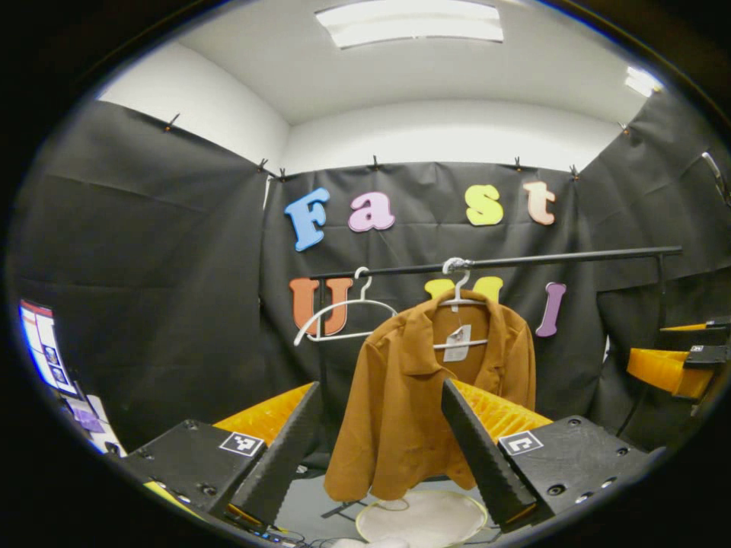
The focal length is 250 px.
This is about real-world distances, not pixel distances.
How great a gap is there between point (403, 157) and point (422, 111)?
93.6cm

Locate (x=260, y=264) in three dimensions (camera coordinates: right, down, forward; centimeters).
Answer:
(-50.9, -5.3, 111.2)

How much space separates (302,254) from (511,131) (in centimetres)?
173.7

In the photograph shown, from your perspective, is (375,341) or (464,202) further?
(464,202)

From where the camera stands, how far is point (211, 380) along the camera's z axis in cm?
77.9

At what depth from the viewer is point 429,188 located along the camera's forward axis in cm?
104.0

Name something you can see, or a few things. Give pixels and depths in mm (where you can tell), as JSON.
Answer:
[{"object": "black rail", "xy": [509, 262], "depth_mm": 368}, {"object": "lit screen", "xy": [44, 345]}, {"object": "empty white hanger", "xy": [340, 315]}, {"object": "round pale laundry hamper", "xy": [423, 517]}, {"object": "brown shirt", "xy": [423, 380], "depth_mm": 390}]

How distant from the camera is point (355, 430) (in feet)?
1.21

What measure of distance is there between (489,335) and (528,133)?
1.85 metres

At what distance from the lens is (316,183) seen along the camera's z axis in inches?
45.70

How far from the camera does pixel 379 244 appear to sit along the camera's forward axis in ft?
3.42

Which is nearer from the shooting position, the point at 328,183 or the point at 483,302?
the point at 483,302

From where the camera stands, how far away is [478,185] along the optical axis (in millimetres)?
977

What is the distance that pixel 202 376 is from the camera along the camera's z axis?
0.75 metres

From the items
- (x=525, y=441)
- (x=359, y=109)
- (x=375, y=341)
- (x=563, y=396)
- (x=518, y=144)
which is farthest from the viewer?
(x=359, y=109)

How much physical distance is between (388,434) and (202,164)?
1.25 meters

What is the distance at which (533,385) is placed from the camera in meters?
0.37

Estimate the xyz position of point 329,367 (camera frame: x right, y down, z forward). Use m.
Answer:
(-0.166, 0.459, 1.003)
